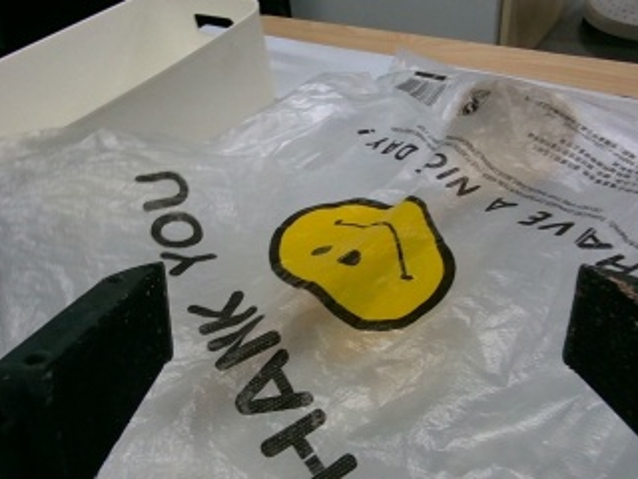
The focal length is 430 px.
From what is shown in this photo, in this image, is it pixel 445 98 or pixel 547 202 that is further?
pixel 445 98

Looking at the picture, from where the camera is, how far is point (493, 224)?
9.06 inches

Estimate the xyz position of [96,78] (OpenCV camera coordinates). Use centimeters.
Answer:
(-24.2, -17.5, 47.2)

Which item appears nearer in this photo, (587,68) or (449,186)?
(449,186)

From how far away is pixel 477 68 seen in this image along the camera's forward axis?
1.466ft

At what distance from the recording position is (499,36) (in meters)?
1.394

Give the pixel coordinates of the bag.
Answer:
[361, 260]

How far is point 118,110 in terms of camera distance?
30.3 cm

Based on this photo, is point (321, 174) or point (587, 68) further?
point (587, 68)

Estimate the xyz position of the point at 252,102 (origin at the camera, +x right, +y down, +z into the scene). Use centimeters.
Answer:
(-6.2, -12.7, 40.4)

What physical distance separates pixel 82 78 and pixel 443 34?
1.362 metres

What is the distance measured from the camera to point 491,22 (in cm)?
138.2

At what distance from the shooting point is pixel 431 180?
0.865 ft

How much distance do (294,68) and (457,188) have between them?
30.3cm

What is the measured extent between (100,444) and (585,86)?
1.525 feet

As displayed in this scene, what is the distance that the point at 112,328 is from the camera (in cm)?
7.1

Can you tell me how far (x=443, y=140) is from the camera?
286 mm

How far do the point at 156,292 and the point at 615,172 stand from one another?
0.845 ft
